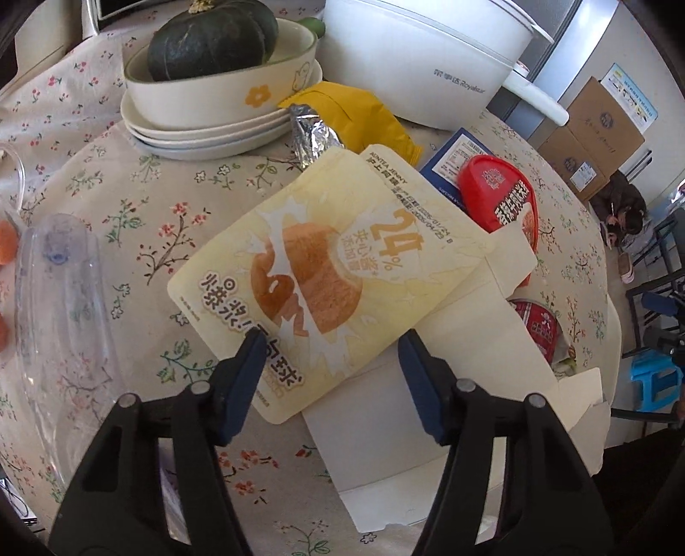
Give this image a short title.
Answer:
Gripper above a cluttered table
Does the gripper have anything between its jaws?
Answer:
The jaws are open and don't appear to be gripping anything, though they are over a pale yellow food packet.
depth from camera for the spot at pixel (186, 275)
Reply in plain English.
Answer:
In this image, the depth of the spot at pixel (186, 275) is roughly 120mm.
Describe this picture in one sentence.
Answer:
A two-jawed gripper reaches over a table with a floral cloth, cluttered with food packaging, bowls, a dark green squash and a white pot.
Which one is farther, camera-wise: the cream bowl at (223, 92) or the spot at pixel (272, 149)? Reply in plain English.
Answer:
Depth comparison of the cream bowl at (223, 92) and the spot at pixel (272, 149): the farther is the spot at pixel (272, 149).
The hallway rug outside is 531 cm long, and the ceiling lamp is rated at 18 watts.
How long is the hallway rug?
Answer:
531 cm
